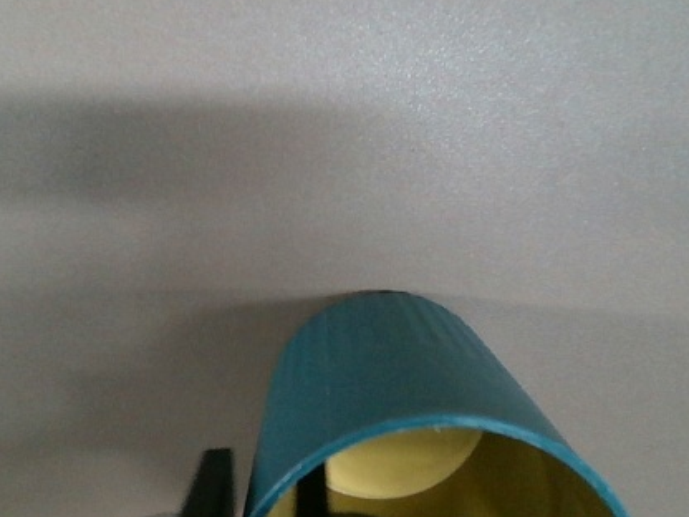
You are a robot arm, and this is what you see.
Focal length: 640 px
Based on this photo, what's the distance between pixel (245,446) and the ribbed cup at (388,380), in centimeters? 9.1 cm
Can you tell how far pixel (245,446) is from the camera, in centimeters? 20.9 cm
which is nearer, pixel (72,295) or the ribbed cup at (388,380) The ribbed cup at (388,380)
